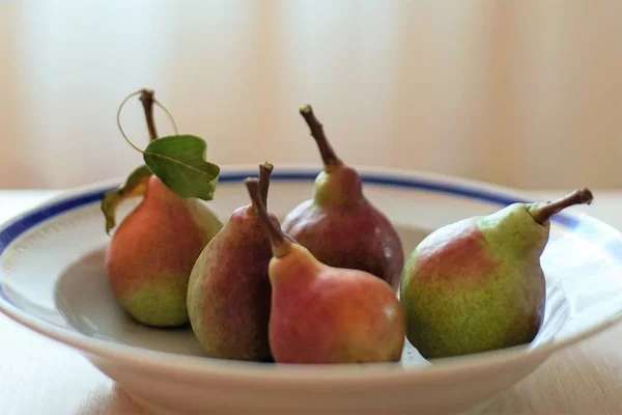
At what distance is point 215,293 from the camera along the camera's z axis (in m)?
0.36

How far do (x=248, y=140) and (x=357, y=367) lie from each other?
724 mm

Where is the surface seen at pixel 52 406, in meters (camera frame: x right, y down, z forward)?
(-0.13, 0.10, 0.37)

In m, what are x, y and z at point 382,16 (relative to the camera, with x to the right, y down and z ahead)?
(0.09, -0.24, 0.92)

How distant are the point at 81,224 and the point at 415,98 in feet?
1.86

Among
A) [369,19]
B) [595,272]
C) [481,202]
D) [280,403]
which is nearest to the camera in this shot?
[280,403]

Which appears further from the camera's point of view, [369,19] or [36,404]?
[369,19]

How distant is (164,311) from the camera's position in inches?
17.1

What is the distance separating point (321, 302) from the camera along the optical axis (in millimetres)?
309

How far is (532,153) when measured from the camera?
3.29ft

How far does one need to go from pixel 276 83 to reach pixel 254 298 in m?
0.63

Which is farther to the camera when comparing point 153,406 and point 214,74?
point 214,74

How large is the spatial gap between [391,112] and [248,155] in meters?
0.20

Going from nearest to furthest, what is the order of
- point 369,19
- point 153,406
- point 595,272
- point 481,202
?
point 153,406 → point 595,272 → point 481,202 → point 369,19

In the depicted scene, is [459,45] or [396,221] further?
[459,45]

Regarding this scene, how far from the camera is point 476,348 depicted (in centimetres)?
35

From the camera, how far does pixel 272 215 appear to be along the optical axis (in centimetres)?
37

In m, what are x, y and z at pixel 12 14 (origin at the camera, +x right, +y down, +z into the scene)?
(-0.36, -0.24, 0.89)

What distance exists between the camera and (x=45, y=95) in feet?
3.08

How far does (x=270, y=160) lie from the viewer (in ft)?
3.22

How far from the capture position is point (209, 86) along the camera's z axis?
36.9 inches

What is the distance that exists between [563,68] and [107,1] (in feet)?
1.95

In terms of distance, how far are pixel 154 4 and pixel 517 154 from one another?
0.52 meters
